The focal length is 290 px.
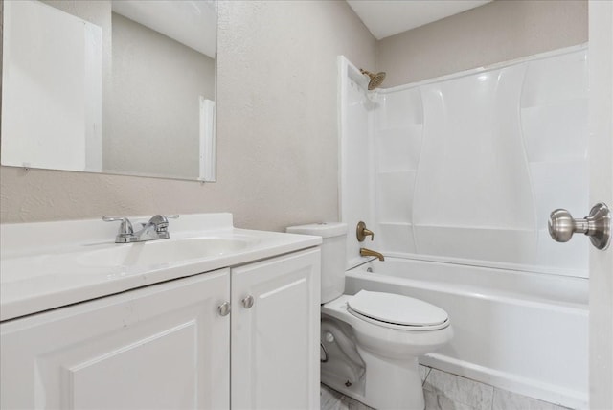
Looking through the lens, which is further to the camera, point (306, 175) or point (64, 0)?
point (306, 175)

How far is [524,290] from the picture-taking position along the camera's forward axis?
6.50 ft

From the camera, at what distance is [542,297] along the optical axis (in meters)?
1.88

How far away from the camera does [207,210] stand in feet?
3.86

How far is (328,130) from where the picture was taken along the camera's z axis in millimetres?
1938

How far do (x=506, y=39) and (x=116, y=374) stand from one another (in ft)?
9.34

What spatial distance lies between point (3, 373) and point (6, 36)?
32.7 inches

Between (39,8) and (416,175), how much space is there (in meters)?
2.34

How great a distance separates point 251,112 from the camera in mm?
1362

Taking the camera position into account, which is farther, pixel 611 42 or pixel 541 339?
pixel 541 339

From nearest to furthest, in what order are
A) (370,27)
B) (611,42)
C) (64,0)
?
1. (611,42)
2. (64,0)
3. (370,27)

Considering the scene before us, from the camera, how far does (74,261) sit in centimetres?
64

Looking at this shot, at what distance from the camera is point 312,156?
178 cm

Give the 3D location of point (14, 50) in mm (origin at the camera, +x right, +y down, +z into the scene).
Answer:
(-754, -400, 741)

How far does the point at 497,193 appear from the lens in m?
2.11

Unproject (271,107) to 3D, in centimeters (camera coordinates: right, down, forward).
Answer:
(-18, -50, 148)

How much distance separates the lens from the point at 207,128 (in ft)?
3.90

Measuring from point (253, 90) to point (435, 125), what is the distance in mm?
1634

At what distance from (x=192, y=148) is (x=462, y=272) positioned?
2086 mm

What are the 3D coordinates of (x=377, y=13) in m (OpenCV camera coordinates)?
(0.57, -1.52, 2.28)

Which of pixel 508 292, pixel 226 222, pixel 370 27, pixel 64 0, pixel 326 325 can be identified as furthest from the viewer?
pixel 370 27

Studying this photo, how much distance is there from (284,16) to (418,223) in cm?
180

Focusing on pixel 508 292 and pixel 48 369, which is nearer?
pixel 48 369
